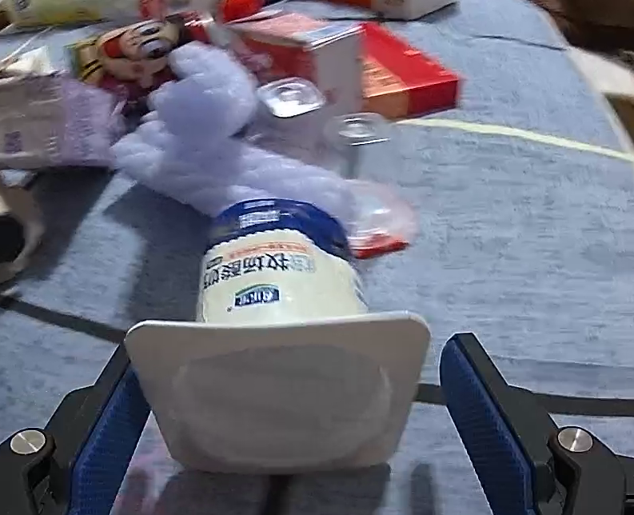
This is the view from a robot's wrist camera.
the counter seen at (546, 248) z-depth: 18.6cm.
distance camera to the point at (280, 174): 17.3cm.
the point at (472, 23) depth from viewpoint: 36.7cm.
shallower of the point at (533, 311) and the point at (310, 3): The point at (533, 311).
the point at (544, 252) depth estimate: 18.4cm.
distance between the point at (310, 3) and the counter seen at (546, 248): 31.9cm.
